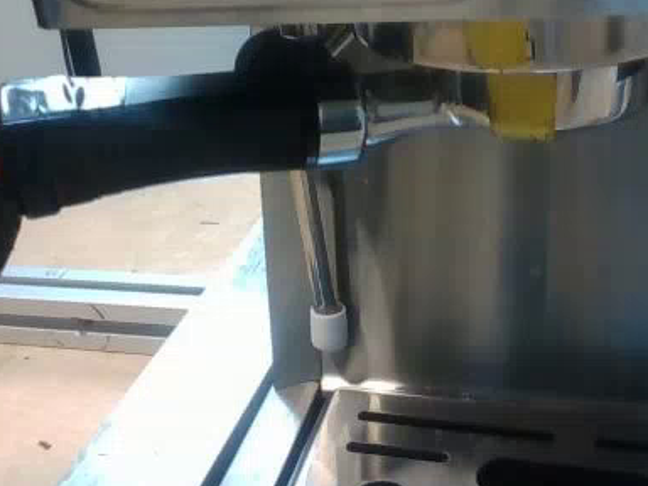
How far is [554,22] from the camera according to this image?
0.204 m

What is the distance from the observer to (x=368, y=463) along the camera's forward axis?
13.34 inches

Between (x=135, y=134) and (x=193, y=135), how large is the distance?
0.050 ft

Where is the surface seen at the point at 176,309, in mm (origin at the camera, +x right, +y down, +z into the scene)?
(-71, 32, 497)

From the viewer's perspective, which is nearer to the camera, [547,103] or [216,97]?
[547,103]

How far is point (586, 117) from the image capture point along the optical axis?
9.54 inches

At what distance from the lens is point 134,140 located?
247 mm

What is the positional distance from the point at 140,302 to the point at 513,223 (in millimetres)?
235

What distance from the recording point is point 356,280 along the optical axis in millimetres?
355

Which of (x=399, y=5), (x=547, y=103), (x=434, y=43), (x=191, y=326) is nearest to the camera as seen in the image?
(x=399, y=5)

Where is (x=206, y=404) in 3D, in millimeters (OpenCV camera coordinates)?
(-44, 60, 388)

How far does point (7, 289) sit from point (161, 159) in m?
0.310

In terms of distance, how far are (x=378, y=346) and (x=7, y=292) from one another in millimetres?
245

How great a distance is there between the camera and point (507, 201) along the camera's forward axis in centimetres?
32.6

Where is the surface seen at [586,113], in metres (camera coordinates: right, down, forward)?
(0.062, -0.030, 0.241)

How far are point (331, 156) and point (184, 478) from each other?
0.450 feet

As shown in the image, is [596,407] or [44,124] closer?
[44,124]

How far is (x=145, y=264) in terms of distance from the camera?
1.966 feet

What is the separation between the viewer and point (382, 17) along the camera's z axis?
194mm

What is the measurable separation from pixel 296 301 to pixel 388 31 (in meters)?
0.161

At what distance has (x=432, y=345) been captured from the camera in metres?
0.360

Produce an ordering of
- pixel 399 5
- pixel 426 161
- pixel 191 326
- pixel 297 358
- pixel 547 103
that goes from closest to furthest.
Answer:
pixel 399 5
pixel 547 103
pixel 426 161
pixel 297 358
pixel 191 326
